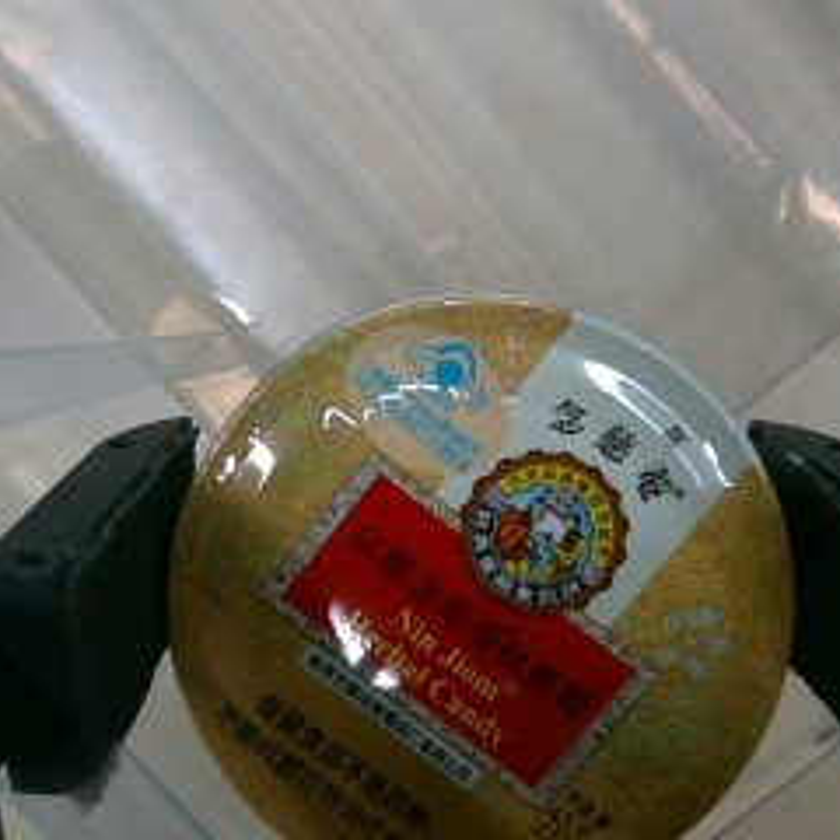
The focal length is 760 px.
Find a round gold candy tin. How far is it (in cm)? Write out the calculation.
Position in the image: (481, 582)
Opposite edges: (173, 567), (789, 567)
Apparent size = 789 - 173 = 616 px
Real size ≈ 5.9 cm
Distance = focal length * real size / apparent size = 760 * 5.9 / 616 = 7.3 cm
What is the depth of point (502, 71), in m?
0.16
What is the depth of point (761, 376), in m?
0.17
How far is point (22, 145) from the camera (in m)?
0.17
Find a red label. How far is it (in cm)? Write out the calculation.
Position in the image: (498, 666)
Opposite edges: (328, 539), (580, 734)
Apparent size = sqrt((580 - 328)^2 + (734 - 539)^2) = 319 px
Real size ≈ 3.0 cm
Distance = focal length * real size / apparent size = 760 * 3.0 / 319 = 7.1 cm
